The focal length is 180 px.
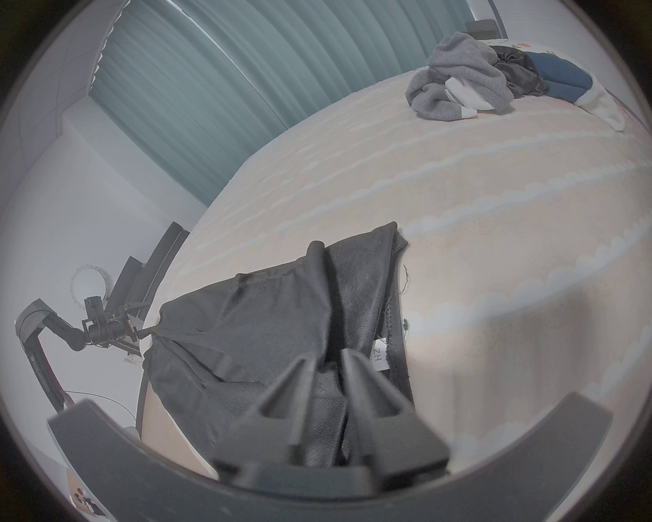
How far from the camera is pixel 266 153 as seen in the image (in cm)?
82.5

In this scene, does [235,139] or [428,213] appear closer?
[428,213]

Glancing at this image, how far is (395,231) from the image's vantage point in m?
0.141

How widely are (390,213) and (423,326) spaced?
0.348 ft

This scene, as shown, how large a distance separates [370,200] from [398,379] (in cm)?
16.5

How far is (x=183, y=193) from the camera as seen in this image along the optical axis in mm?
1863

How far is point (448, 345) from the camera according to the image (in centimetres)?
8.5

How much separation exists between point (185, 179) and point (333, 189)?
254.0cm

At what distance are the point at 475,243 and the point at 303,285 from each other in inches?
5.68

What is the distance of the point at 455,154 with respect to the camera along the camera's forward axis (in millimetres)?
151

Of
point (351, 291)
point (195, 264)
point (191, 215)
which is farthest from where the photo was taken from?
point (191, 215)

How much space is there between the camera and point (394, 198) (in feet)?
0.542

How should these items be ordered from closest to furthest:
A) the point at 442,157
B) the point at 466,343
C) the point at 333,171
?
the point at 466,343 → the point at 442,157 → the point at 333,171

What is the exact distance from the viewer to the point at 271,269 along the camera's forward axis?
204 millimetres

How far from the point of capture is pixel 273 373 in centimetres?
10.9

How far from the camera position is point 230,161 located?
155.5 cm

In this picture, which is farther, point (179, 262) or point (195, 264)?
point (179, 262)

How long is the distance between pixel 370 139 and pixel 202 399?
0.441 metres

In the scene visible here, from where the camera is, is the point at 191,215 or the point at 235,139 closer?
the point at 235,139

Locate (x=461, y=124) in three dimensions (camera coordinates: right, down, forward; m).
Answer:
(0.191, -0.193, 0.169)

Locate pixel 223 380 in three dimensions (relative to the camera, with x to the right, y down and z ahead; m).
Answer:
(-0.109, 0.126, 0.149)

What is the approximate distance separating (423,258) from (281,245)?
170 mm

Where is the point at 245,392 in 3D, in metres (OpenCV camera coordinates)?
(-0.062, 0.102, 0.110)
